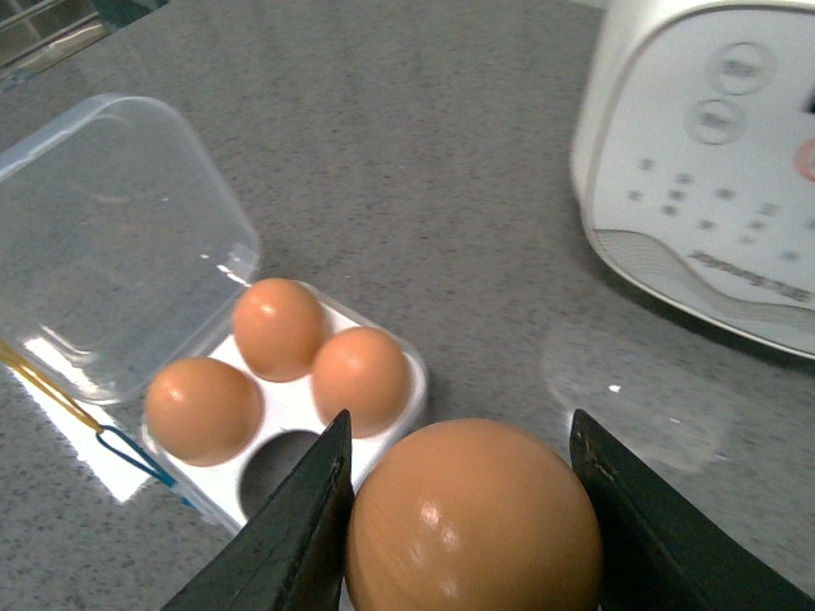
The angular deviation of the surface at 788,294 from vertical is 2°.
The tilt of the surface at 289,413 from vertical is 85°.
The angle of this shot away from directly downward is 36°.
